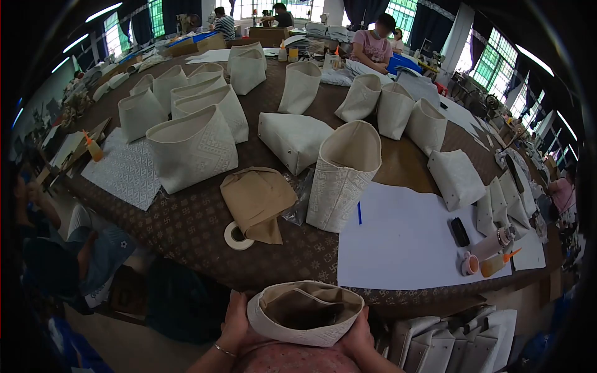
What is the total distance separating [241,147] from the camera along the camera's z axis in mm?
633

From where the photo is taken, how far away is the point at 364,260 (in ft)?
1.442

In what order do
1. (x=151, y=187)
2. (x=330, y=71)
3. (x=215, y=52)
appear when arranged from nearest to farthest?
(x=151, y=187) → (x=330, y=71) → (x=215, y=52)

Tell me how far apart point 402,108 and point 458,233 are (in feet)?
1.735

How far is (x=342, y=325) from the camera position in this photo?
0.963 feet

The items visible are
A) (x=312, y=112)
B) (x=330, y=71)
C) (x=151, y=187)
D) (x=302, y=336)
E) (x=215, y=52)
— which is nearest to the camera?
(x=302, y=336)

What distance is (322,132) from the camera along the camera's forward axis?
0.565 metres

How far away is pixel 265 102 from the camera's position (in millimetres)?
801

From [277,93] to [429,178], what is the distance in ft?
2.610

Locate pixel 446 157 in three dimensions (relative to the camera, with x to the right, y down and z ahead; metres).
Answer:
(0.562, -0.125, 0.575)

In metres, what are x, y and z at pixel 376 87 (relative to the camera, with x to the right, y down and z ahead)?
(0.354, -0.477, 0.753)

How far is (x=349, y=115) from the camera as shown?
2.497ft

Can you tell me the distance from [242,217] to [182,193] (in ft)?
0.742

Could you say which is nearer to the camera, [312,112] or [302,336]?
[302,336]

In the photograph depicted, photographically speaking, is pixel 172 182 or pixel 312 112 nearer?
pixel 172 182

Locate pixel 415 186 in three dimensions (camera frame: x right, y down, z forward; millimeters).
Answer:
(418, -13, 610)

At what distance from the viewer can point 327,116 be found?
772 millimetres

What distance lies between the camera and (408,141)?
74.5 cm

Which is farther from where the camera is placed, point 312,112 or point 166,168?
point 312,112

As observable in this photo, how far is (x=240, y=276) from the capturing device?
0.402m

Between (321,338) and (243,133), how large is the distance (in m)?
0.631

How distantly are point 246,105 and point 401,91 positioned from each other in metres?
0.730

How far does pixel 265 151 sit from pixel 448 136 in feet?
3.539
